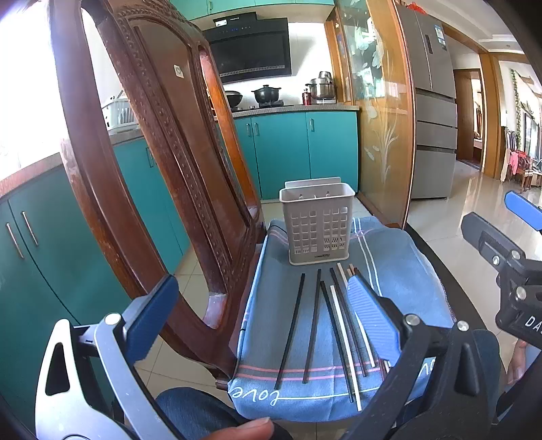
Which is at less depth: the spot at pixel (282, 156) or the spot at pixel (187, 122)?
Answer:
the spot at pixel (187, 122)
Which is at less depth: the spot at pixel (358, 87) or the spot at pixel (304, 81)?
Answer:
the spot at pixel (358, 87)
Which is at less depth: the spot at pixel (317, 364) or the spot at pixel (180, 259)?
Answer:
the spot at pixel (317, 364)
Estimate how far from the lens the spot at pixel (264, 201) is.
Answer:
~1.76 meters
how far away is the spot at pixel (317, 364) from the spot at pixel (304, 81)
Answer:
~2.14 meters
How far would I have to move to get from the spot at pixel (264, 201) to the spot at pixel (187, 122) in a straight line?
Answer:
~1.51 meters
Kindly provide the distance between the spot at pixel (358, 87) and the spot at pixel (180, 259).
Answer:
~1.78 meters
